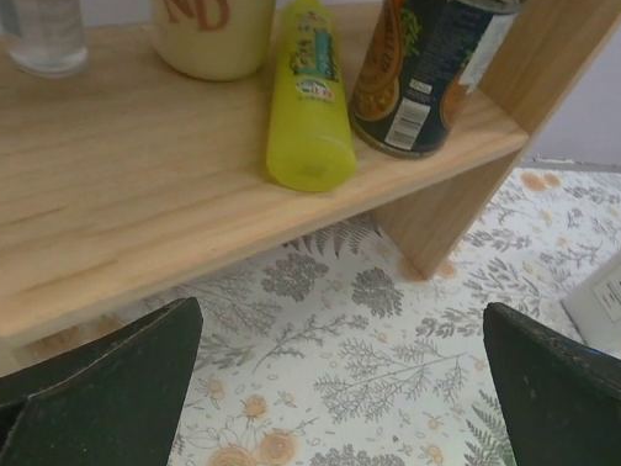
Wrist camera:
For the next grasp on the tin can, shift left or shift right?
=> Right
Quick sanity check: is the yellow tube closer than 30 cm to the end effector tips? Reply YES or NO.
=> YES
